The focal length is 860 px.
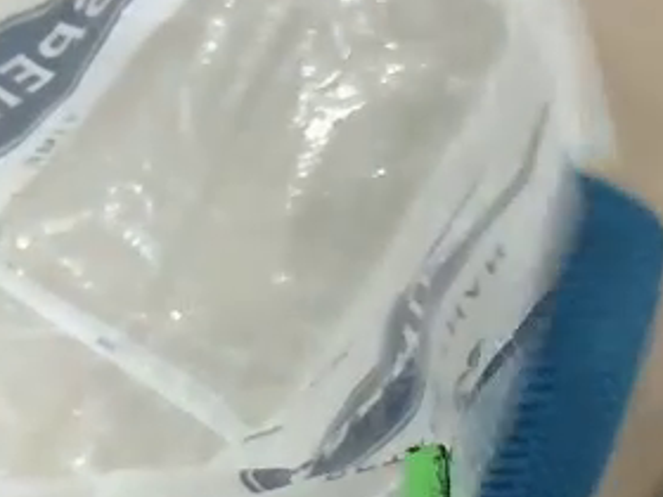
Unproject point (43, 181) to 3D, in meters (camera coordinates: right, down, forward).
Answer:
(-0.112, -0.027, 0.320)

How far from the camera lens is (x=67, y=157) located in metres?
0.32

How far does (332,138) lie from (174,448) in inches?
5.29

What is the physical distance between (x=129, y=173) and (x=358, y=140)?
0.292ft

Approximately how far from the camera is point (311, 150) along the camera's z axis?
0.33m

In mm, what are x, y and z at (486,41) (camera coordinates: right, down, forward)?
(60, -82, 326)

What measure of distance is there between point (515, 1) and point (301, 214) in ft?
0.40

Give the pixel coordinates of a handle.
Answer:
(567,386)

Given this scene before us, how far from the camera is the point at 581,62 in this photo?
0.35 m

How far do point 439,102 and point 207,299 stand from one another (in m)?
0.12

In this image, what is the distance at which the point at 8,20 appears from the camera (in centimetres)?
29.4

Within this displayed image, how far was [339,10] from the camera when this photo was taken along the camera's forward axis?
328 millimetres

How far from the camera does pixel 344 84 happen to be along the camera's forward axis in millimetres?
329

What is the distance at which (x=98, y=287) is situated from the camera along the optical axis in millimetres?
324

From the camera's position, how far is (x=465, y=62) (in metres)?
0.33
